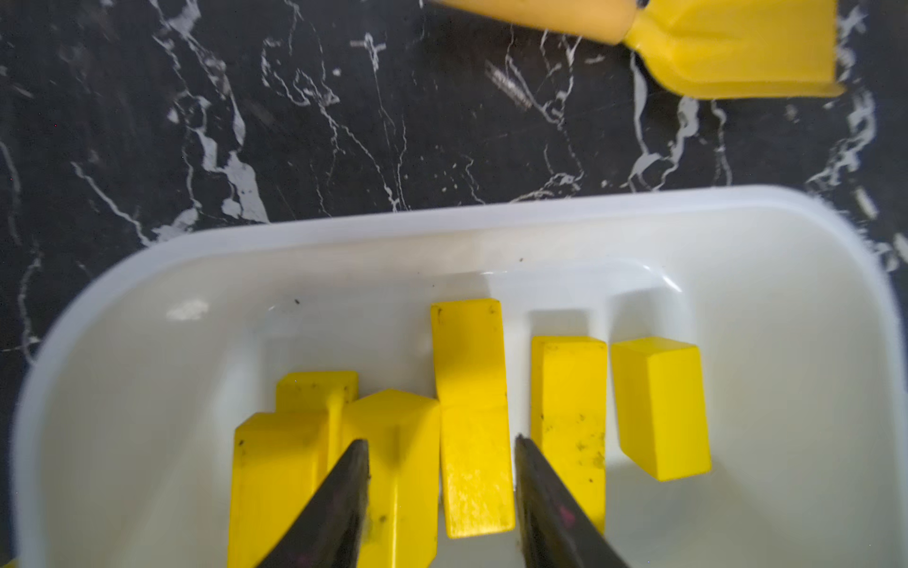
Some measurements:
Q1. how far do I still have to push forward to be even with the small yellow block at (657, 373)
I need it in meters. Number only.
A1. 0.037

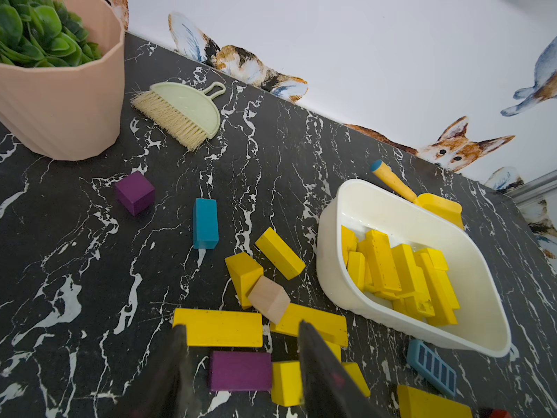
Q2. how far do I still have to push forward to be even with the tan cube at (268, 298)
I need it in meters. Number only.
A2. 0.107

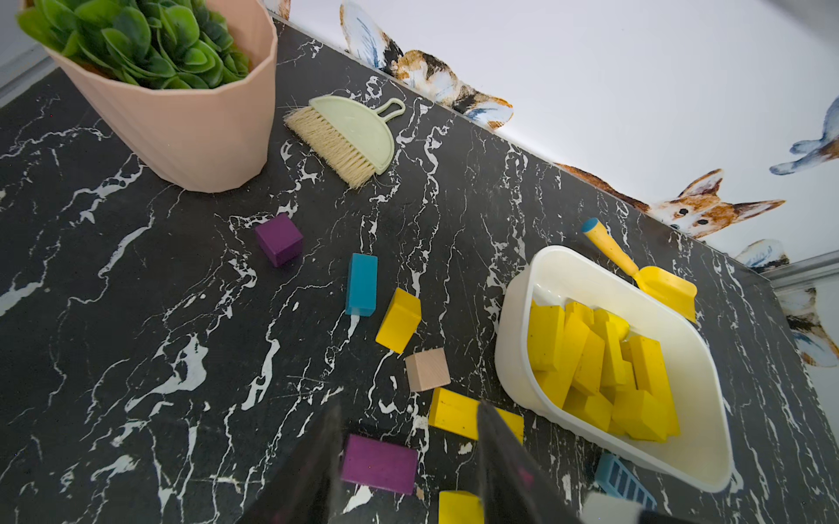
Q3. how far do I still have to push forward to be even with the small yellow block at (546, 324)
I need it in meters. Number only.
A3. 0.165

